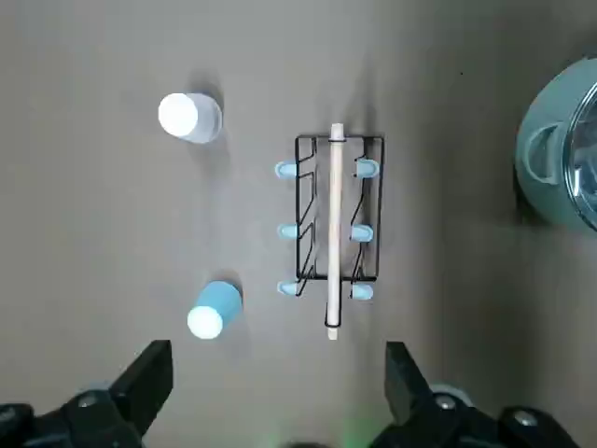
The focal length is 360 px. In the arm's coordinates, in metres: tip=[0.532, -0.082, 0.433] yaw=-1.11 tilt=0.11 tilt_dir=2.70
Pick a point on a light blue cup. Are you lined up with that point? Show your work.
Light blue cup: pixel (218, 303)
Going straight down, the gripper lands at: (323, 208)
Error right in the picture ≈ -0.158 m
Error up in the picture ≈ -0.143 m
Picture right, in the arm's axes = (cos(yaw), sin(yaw)) = (cos(-1.11), sin(-1.11)) = (0.445, -0.896)
Picture up, in the arm's axes = (-sin(yaw), cos(yaw)) = (0.896, 0.445)
Move = error right · picture right + error up · picture up = -0.158 · (0.445, -0.896) + (-0.143) · (0.896, 0.445) = (-0.198, 0.078) m
Goal = tip + move = (0.532, -0.082) + (-0.198, 0.078) = (0.334, -0.004) m
Distance to move = √((-0.198)² + 0.078²) = 0.213 m
Lined up (within 0.02 m)? 0.213 ≥ 0.02, so no
